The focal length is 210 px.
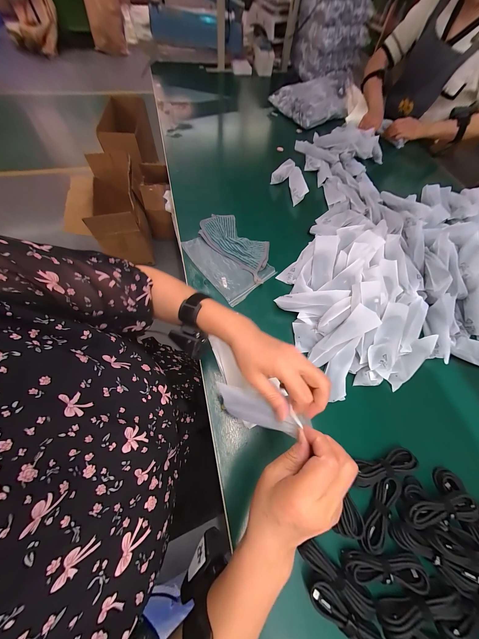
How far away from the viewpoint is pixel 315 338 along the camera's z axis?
41.9cm

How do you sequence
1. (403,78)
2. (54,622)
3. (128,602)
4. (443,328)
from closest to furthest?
(54,622)
(128,602)
(443,328)
(403,78)

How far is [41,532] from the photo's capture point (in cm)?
14.0

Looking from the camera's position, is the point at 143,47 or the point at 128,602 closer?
the point at 128,602

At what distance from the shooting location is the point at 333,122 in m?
0.836

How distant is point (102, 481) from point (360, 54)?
1561mm

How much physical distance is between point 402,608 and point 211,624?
264mm

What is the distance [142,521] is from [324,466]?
0.593ft

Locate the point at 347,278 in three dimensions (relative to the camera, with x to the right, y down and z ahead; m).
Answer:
(0.222, -0.083, 0.424)

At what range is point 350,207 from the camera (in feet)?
1.991

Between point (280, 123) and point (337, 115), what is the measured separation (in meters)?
0.230

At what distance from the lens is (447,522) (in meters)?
0.306

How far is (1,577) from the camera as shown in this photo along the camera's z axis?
0.399 ft

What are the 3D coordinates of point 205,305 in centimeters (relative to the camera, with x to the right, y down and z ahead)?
(-5.0, -2.1, 31.0)

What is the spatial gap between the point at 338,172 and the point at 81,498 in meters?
0.926

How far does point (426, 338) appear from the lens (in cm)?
42.9

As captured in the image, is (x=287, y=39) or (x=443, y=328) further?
(x=287, y=39)

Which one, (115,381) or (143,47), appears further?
(143,47)

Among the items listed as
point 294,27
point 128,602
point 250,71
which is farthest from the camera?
point 250,71

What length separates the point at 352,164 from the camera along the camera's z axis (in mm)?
694

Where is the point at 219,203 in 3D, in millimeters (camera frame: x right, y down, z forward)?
(-93, -536, 964)

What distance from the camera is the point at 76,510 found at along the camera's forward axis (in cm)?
16.0

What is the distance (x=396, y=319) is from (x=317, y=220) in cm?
35.4
